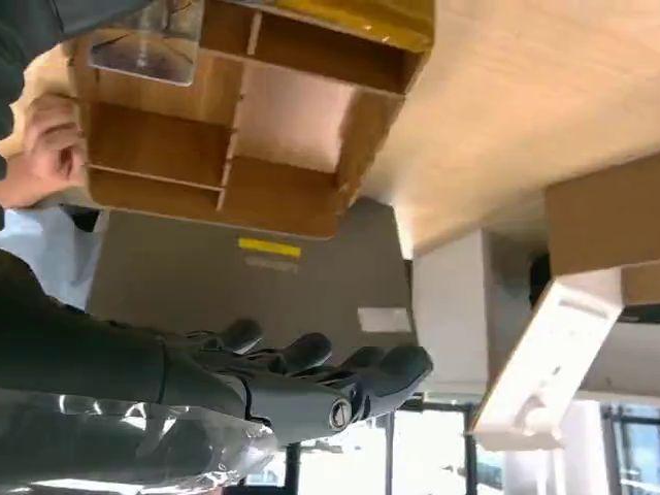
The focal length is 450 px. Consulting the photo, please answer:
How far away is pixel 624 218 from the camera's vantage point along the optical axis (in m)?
0.480

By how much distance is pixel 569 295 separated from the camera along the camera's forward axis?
1.829ft

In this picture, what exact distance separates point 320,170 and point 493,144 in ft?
0.637

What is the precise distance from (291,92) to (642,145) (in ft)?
1.183

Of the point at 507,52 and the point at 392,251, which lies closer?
the point at 507,52

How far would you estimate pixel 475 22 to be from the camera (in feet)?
1.002

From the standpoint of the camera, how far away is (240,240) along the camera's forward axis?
1.643ft

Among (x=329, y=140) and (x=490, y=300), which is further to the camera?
(x=490, y=300)

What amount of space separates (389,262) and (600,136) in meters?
0.254

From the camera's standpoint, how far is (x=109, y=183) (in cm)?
32.1

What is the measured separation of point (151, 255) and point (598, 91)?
1.410 feet

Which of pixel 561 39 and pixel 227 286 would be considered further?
pixel 227 286

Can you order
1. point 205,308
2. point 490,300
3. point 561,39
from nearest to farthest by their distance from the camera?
point 561,39 → point 205,308 → point 490,300

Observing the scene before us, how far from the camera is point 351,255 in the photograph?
0.550 meters

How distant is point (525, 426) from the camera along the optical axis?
1.966 feet

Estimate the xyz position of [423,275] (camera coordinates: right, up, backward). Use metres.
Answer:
(0.168, -0.052, -0.827)

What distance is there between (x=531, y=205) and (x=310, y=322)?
357mm

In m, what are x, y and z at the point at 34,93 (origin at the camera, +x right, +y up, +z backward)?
(-0.290, 0.152, -0.416)

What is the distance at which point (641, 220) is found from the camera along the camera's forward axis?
466mm

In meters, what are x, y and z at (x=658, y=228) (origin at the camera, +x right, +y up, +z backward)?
(0.319, 0.019, -0.453)

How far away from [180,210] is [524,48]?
28.0cm

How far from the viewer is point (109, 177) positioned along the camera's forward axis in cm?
32.1

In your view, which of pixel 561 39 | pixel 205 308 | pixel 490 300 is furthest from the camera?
pixel 490 300
